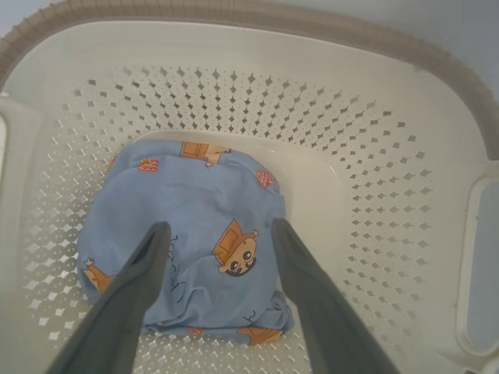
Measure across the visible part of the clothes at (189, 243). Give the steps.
Real span ≈ 15.1 cm
Opposite edges: (178, 335), (203, 143)
Span in the image = √((203 - 178)² + (335 - 143)²) = 194 px
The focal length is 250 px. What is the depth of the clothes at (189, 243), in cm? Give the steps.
Depth = focal length · real span / span in the image = 250 · 15.1 / 194 = 19.5 cm
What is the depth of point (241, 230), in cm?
20.1
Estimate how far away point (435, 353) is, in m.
0.130
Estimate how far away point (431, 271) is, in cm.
14.8
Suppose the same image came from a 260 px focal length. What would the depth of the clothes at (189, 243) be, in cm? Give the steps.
Depth = focal length · real span / span in the image = 260 · 15.1 / 194 = 20.2 cm
